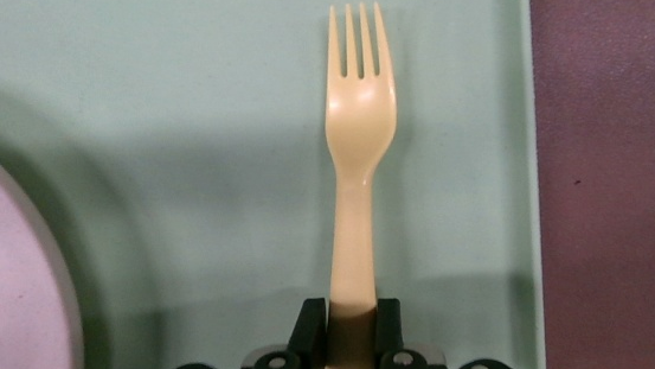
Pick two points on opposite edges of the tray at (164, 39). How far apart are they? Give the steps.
Physical span ≈ 19.5 cm
Edges: (8, 170), (535, 133)
Apparent span = √((535 - 8)² + (170 - 133)²) = 528 px
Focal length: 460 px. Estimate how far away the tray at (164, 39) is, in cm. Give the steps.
Depth = focal length × physical span / apparent span = 460 × 19.5 / 528 = 17.0 cm
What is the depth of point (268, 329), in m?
0.172
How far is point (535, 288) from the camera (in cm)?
15.3
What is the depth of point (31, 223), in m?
0.166
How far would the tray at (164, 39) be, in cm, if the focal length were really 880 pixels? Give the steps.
Depth = focal length × physical span / apparent span = 880 × 19.5 / 528 = 32.5 cm
